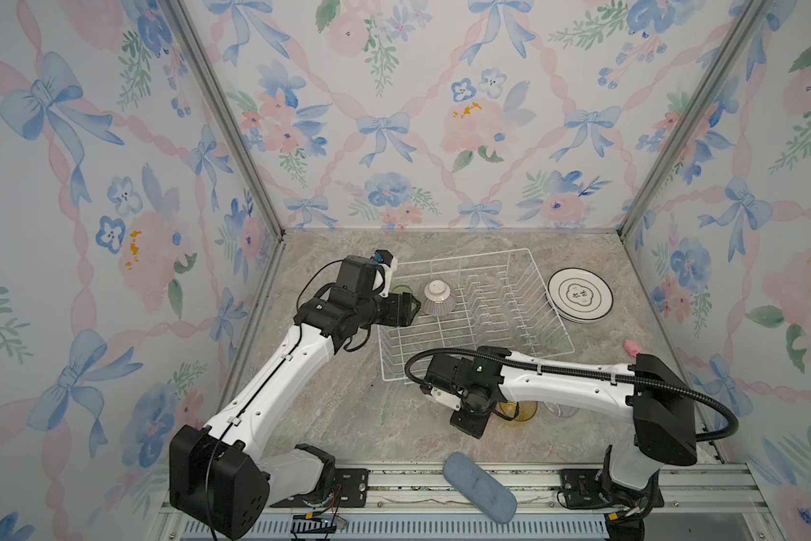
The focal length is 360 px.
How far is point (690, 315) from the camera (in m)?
0.958
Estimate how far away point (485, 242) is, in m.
1.206
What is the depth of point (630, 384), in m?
0.455
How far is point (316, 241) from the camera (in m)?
1.205
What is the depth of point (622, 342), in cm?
96.8
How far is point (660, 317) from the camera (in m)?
1.080
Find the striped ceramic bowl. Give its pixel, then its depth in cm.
(438, 301), 97.0 cm
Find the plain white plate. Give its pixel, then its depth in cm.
(578, 294), 103.3 cm
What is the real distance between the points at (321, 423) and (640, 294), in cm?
94.4
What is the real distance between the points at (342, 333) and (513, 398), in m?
0.278
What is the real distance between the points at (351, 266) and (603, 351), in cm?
72.4
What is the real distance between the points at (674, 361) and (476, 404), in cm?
68.0
